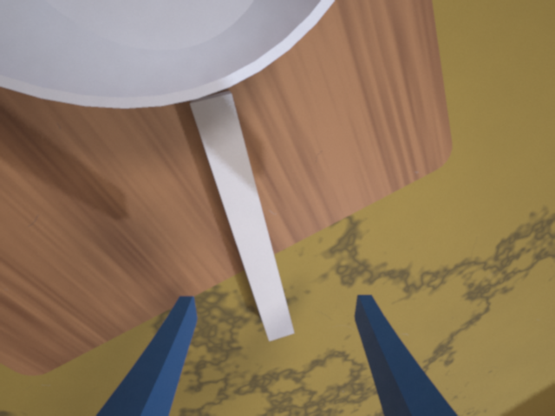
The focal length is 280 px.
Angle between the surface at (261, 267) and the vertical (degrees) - 90 degrees
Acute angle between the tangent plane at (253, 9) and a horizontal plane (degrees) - 67 degrees
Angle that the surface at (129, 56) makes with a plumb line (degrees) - 21 degrees
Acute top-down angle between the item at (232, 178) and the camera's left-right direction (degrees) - 78 degrees
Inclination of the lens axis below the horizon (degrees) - 61 degrees
